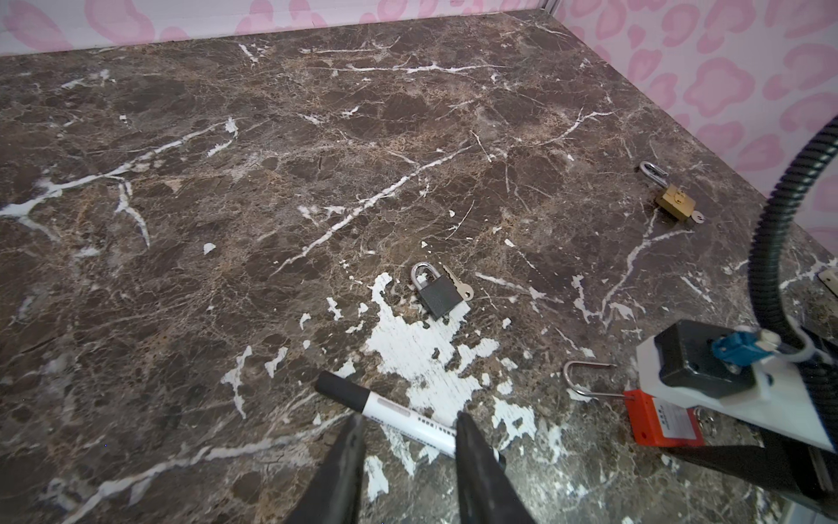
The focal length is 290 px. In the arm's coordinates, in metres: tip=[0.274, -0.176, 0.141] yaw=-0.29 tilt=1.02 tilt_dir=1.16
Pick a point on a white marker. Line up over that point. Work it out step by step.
White marker: at (394, 415)
Spot straight below the gripper: (367, 442)
Gap right in the image: about 0.017 m
Gap up in the image: about 0.014 m
Image right, in the arm's axes = (cos(yaw), sin(yaw)) = (cos(-0.29), sin(-0.29)) = (0.958, -0.286)
Image up, in the arm's axes = (-sin(yaw), cos(yaw)) = (0.286, 0.958)
Move = gap right * image right + gap up * image up = 0.017 * (0.958, -0.286) + 0.014 * (0.286, 0.958) = (0.020, 0.009) m
New position = tip + move = (0.274, -0.176) + (0.020, 0.009) = (0.294, -0.167) m
Distance to move = sqrt(0.020^2 + 0.009^2) = 0.022 m
Lined up before moving (within 0.02 m)? 0.022 >= 0.02, so no
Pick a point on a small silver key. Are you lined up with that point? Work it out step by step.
Small silver key: at (461, 287)
Spot straight below the gripper: (367, 442)
Gap right in the image: about 0.082 m
Gap up in the image: about 0.118 m
Image right, in the arm's axes = (cos(yaw), sin(yaw)) = (cos(-0.29), sin(-0.29)) = (0.958, -0.286)
Image up, in the arm's axes = (-sin(yaw), cos(yaw)) = (0.286, 0.958)
Move = gap right * image right + gap up * image up = 0.082 * (0.958, -0.286) + 0.118 * (0.286, 0.958) = (0.112, 0.090) m
New position = tip + move = (0.274, -0.176) + (0.112, 0.090) = (0.386, -0.086) m
Distance to move = sqrt(0.112^2 + 0.090^2) = 0.144 m
Lined up (within 0.02 m)? 0.144 >= 0.02, so no
